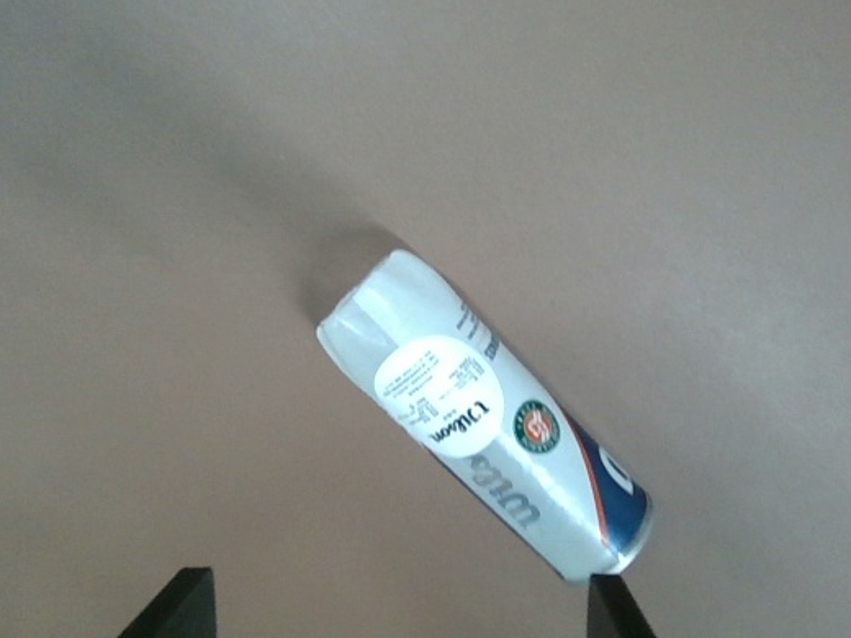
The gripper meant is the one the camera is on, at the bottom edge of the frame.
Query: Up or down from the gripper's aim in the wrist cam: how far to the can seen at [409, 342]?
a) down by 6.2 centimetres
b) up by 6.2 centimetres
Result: b)
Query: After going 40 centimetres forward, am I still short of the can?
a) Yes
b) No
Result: b)
